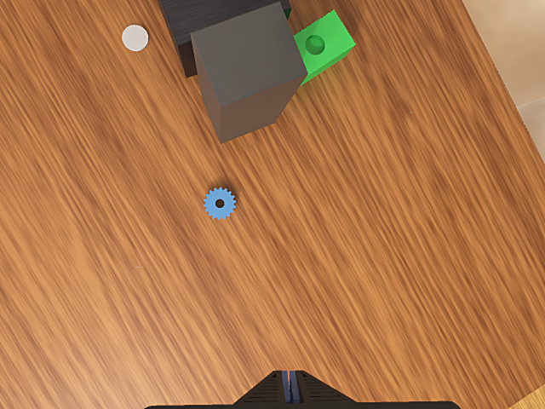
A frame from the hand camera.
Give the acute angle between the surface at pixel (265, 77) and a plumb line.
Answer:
90 deg
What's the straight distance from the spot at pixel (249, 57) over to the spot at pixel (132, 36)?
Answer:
6.9 inches
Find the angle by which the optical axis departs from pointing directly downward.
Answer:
7 deg
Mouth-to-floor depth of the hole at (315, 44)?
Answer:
0.3 inches
